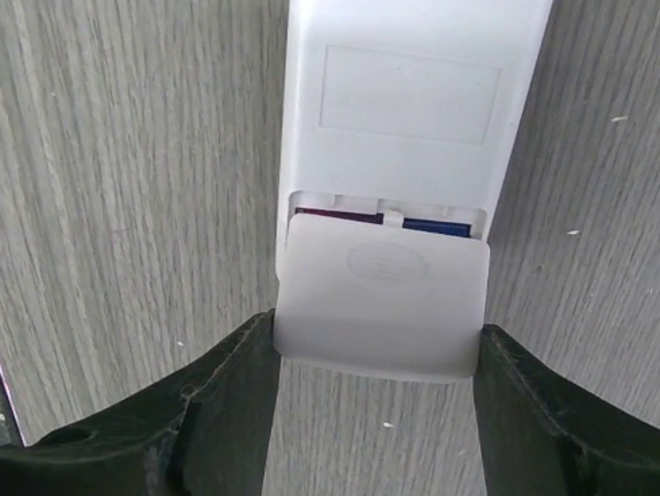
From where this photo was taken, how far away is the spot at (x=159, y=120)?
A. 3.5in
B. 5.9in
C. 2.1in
B

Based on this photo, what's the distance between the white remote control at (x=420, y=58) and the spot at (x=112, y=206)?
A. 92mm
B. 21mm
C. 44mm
A

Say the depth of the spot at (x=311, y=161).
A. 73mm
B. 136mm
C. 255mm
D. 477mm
B

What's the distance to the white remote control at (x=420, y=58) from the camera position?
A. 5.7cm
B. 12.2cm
B

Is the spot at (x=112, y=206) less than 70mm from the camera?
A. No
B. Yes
A

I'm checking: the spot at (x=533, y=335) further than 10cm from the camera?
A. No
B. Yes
B

